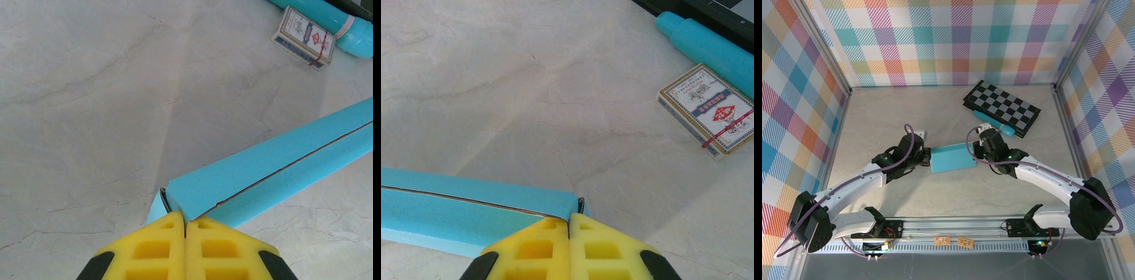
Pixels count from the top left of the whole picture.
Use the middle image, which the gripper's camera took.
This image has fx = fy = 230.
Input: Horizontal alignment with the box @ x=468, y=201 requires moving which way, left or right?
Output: Left
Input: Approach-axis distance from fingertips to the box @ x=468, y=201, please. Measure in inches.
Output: ~0.4 inches
